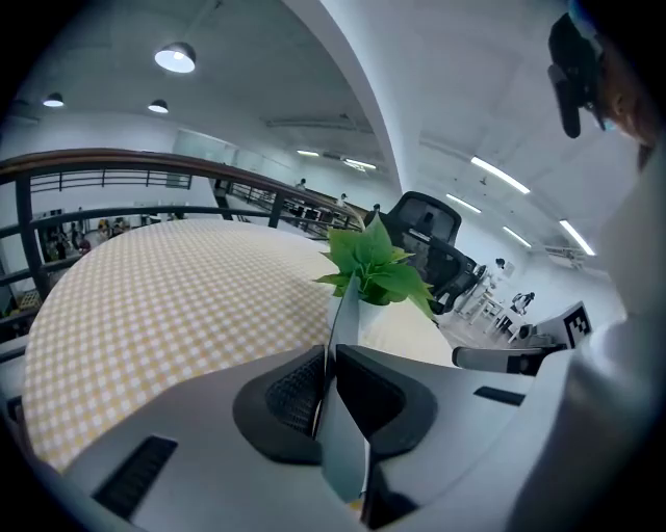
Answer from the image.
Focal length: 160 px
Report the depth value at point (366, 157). Approx. 4425 mm.
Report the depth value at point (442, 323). Approx. 2233 mm.
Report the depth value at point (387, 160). Approx. 2336 mm.
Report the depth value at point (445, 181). Approx. 3791 mm.
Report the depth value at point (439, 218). Approx. 553 mm.
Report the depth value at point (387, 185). Approx. 4695 mm.
